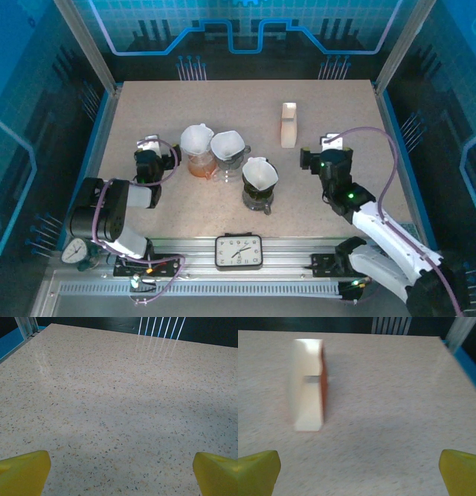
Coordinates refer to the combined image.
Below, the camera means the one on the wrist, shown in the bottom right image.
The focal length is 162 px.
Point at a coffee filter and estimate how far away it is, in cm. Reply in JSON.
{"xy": [307, 386], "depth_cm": 36.2}
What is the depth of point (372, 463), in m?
0.268
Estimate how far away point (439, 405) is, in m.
0.357
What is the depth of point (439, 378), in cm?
41.7
